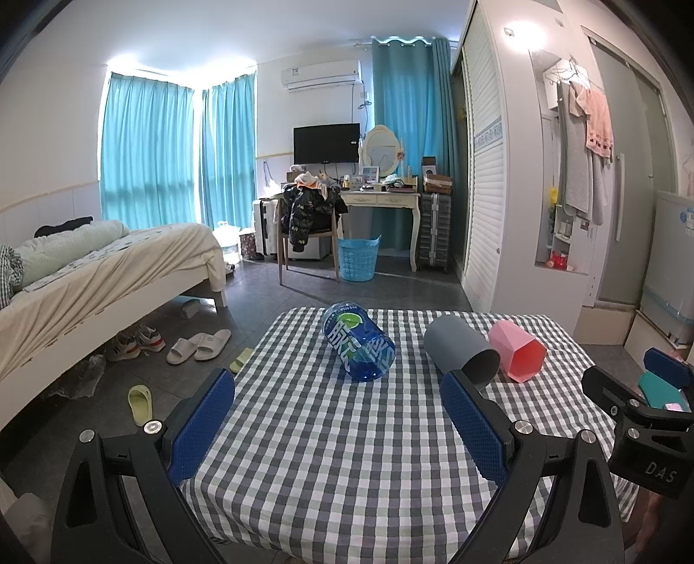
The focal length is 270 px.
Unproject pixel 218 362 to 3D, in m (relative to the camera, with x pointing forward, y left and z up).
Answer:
(1.174, 0.574, -0.312)

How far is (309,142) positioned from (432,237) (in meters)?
1.644

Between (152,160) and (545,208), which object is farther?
(152,160)

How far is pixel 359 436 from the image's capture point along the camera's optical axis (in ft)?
0.823

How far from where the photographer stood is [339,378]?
34.0 centimetres

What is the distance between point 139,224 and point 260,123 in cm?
188.1

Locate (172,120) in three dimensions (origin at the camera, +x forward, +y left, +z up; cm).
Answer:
(237.1, 212.7, 227.9)

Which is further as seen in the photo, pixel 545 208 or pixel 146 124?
pixel 146 124

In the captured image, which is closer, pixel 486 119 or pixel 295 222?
pixel 486 119

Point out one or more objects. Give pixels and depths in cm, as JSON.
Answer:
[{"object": "bed", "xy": [109, 265], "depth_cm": 86.4}, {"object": "table", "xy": [304, 434], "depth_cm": 25.3}, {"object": "blue basket", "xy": [358, 258], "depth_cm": 209.5}]

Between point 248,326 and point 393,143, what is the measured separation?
84.70 inches

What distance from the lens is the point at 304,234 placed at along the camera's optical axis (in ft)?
5.880

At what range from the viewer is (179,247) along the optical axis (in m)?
1.297

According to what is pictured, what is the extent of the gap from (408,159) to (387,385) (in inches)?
103.45

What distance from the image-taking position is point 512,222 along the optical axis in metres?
1.016

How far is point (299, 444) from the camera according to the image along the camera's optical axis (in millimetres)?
241

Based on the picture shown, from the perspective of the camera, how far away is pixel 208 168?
3107 millimetres

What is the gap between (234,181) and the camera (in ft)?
10.185
